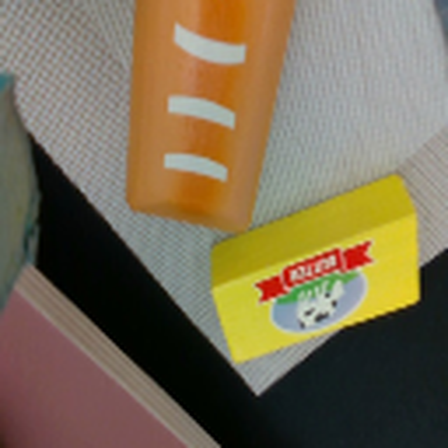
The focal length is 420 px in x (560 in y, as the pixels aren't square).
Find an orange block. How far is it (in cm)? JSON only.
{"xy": [201, 96], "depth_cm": 13.5}
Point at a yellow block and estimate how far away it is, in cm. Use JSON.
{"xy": [320, 267], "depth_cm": 17.6}
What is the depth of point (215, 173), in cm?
14.7
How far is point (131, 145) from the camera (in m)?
0.152
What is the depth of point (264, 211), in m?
0.183
